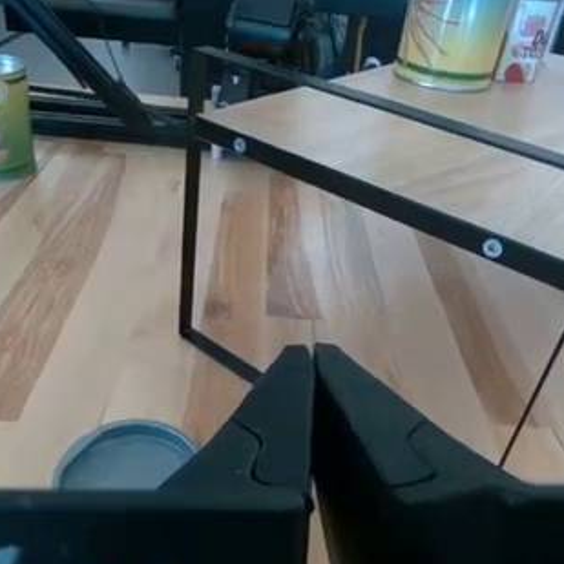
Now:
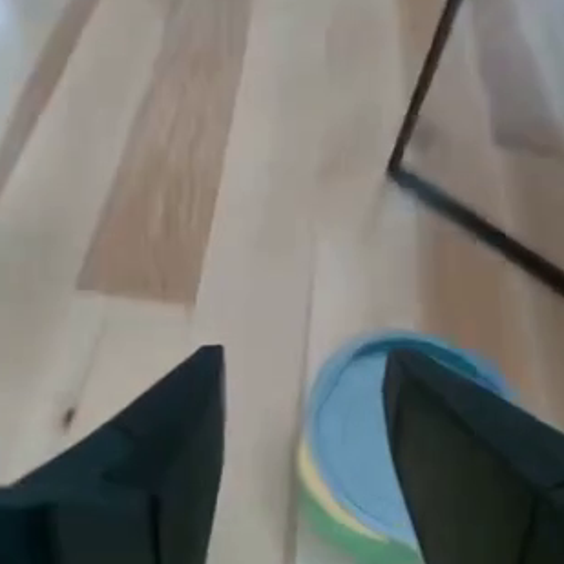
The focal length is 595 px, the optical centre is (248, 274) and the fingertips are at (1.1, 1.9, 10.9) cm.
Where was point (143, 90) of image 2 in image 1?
[14, 282]
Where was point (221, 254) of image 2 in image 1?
[45, 389]
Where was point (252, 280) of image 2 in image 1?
[64, 404]
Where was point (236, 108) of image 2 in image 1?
[80, 293]
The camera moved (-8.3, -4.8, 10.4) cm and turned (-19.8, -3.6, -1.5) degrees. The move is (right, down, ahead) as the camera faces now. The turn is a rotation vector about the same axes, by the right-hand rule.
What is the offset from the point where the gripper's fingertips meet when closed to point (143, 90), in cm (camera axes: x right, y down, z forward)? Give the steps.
Same point in image 1: (14, 282)
Lens distortion: small
Without the rotation = (14, 282) rotated by (19.8, 3.6, 1.5) degrees = (47, 65)
Shift in x = 47 - 143 = -96 px
Pixels from centre = 47 - 248 = -201 px
Depth = (focal length * move right - pixels from centre * move ahead) / shift = (595 * (-8.3) - (-201) * 10.4) / (-96) = (-4938.5 - (-2090.4)) / (-96) = -2848.1 / (-96) = 29.7 cm
Right of the camera = (x - centre x) * depth / focal length = (143 - 248) * 29.7 / 595 = -5.2 cm
Down from the camera = (y - centre y) * depth / focal length = (90 - 274) * 29.7 / 595 = -9.2 cm
From the fingertips = (right, down, depth) - fingertips = (-5.2, -9.2, 29.7) - (1.1, 1.9, 10.9) = (-6.3, -11.1, 18.8) cm
Between the fingers? no
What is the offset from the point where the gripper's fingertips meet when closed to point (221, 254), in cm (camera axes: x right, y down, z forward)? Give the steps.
Same point in image 1: (45, 389)
Lens distortion: small
Without the rotation = (45, 389) rotated by (19.8, 3.6, 1.5) degrees = (87, 176)
Shift in x = 87 - 221 = -134 px
Pixels from centre = 87 - 248 = -161 px
Depth = (focal length * move right - pixels from centre * move ahead) / shift = (595 * (-8.3) - (-161) * 10.4) / (-134) = (-4938.5 - (-1674.4)) / (-134) = -3264.1 / (-134) = 24.4 cm
Right of the camera = (x - centre x) * depth / focal length = (221 - 248) * 24.4 / 595 = -1.1 cm
Down from the camera = (y - centre y) * depth / focal length = (254 - 274) * 24.4 / 595 = -0.8 cm
From the fingertips = (right, down, depth) - fingertips = (-1.1, -0.8, 24.4) - (1.1, 1.9, 10.9) = (-2.2, -2.7, 13.5) cm
Between the fingers? no
